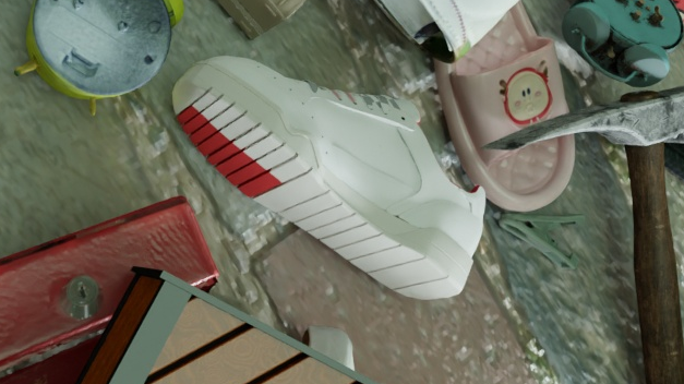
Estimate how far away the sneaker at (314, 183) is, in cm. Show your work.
Opposite edges: (180, 77), (472, 268)
Physical span across the view: about 23.3 cm
Apparent span = sqrt((472 - 180)^2 + (268 - 77)^2) = 349 px
Focal length: about 1000 px
Depth = focal length * physical span / apparent span = 1000 * 23.3 / 349 = 66.8 cm
